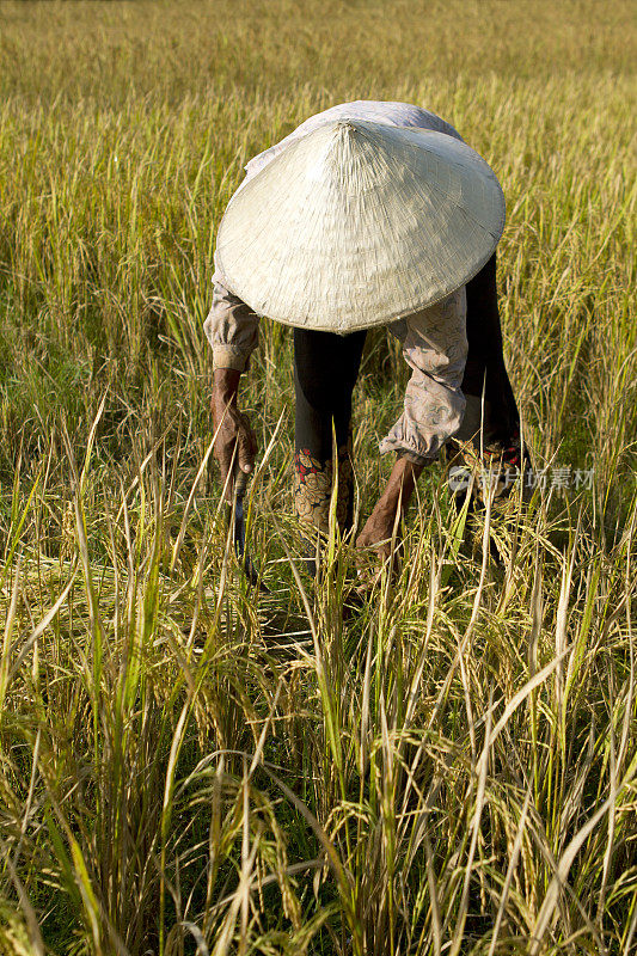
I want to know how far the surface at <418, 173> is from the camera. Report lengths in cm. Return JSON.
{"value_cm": 155.8}

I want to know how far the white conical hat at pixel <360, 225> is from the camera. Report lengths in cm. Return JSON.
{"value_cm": 151.5}

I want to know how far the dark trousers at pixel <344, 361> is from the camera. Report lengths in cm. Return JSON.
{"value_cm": 194.7}

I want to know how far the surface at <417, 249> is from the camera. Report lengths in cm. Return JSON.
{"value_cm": 152.6}

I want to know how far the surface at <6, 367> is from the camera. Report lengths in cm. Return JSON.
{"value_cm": 261.1}

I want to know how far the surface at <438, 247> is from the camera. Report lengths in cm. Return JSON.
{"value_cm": 153.7}

